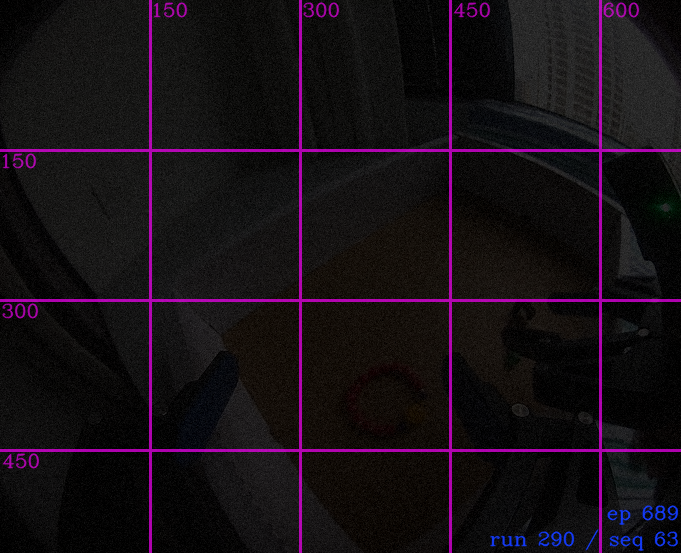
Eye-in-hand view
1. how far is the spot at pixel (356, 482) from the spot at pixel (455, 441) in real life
About 8.6 cm apart.
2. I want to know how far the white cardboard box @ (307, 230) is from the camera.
It's about 28.9 cm away.
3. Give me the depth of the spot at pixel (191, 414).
It's about 7.0 cm away.
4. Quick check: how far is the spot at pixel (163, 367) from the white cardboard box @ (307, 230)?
roughly 25.8 cm
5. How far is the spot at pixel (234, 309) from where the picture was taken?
It's 28.2 cm away.
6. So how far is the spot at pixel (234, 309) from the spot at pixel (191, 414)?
Approximately 22.4 cm.
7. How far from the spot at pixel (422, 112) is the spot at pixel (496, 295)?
approx 52.5 cm
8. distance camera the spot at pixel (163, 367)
Roughly 27.5 cm from the viewpoint.
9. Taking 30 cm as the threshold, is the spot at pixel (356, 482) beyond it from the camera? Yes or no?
No
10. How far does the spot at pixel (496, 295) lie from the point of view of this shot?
I'd say 25.4 cm.
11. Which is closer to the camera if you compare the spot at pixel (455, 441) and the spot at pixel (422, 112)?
The spot at pixel (455, 441).
